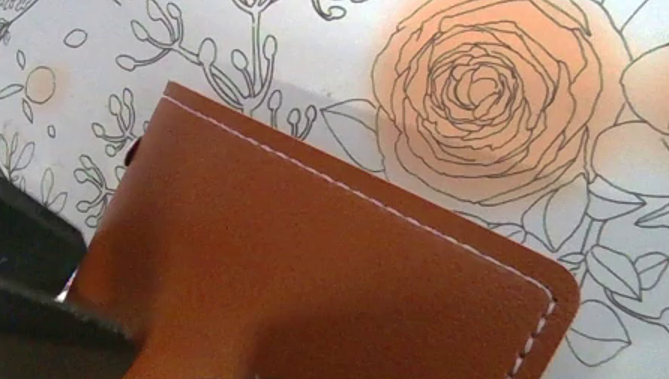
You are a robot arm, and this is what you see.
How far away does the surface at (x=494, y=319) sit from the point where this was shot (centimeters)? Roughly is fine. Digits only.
9
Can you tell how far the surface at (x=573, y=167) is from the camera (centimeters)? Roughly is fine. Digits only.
11
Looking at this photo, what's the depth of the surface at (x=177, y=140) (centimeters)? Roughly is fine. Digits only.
11
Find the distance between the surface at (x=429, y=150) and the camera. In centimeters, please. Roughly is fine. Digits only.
11
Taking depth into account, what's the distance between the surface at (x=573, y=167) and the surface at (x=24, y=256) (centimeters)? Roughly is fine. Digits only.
10
